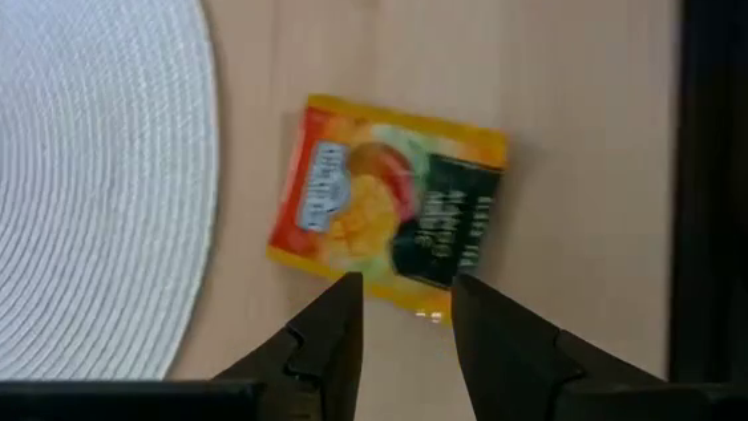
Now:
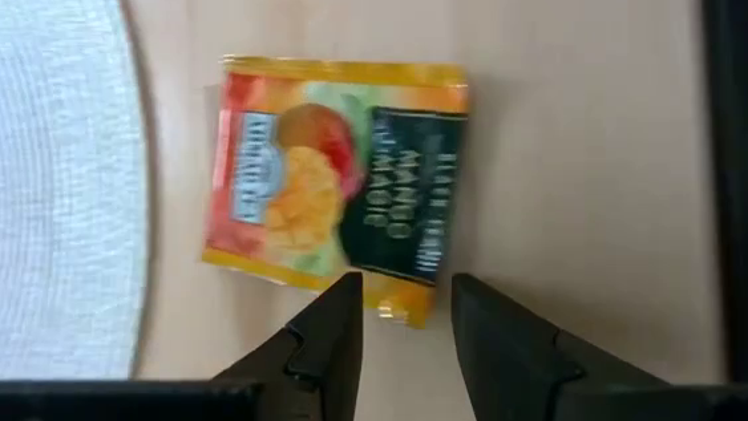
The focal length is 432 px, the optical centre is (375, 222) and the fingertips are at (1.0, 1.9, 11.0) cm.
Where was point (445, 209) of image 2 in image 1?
[480, 238]
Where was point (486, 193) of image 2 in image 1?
[511, 231]
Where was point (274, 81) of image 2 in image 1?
[348, 120]
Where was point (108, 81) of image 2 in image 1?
[186, 94]
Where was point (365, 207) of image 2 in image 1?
[416, 230]
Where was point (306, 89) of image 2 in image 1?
[376, 130]
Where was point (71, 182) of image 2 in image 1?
[137, 174]
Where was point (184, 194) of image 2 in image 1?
[252, 198]
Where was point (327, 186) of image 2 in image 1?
[386, 209]
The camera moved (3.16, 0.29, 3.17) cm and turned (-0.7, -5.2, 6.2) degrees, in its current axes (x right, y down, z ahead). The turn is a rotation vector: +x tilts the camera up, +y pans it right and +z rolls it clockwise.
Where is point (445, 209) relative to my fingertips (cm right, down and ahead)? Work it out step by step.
Same point in image 1: (480, 238)
Lens distortion: small
Without the rotation = (480, 238) rotated by (0.7, 5.2, -6.2) degrees = (523, 219)
Disparity in x = 523 − 445 = 78 px
Pixels from centre = 523 − 375 = 148 px
Depth = (focal length × move right − pixels from centre × move ahead) ÷ disparity = (432 × 3.16 − 148 × 3.17) ÷ 78 = (1365.12 − 469.16) ÷ 78 = 895.96 ÷ 78 = 11.5 cm
Right of the camera = (x − centre x) × depth ÷ focal length = (445 − 375) × 11.5 ÷ 432 = 1.9 cm
Down from the camera = (y − centre y) × depth ÷ focal length = (209 − 222) × 11.5 ÷ 432 = -0.3 cm
From the fingertips = (right, down, depth) − fingertips = (1.9, -0.3, 11.5) − (1.0, 1.9, 11.0) = (0.9, -2.2, 0.5) cm
Would closing now pinch that exact spot? no
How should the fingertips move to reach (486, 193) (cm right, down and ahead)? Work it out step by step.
Same point in image 1: (511, 231)
Lens distortion: small
Without the rotation = (511, 231) rotated by (0.7, 5.2, -6.2) degrees = (555, 209)
Disparity in x = 555 − 486 = 69 px
Pixels from centre = 555 − 375 = 180 px
Depth = (focal length × move right − pixels from centre × move ahead) ÷ disparity = (432 × 3.16 − 180 × 3.17) ÷ 69 = (1365.12 − 570.6) ÷ 69 = 794.52 ÷ 69 = 11.5 cm
Right of the camera = (x − centre x) × depth ÷ focal length = (486 − 375) × 11.5 ÷ 432 = 3.0 cm
Down from the camera = (y − centre y) × depth ÷ focal length = (193 − 222) × 11.5 ÷ 432 = -0.8 cm
From the fingertips = (right, down, depth) − fingertips = (3.0, -0.8, 11.5) − (1.0, 1.9, 11.0) = (2.0, -2.7, 0.5) cm
Would closing now pinch that exact spot? no
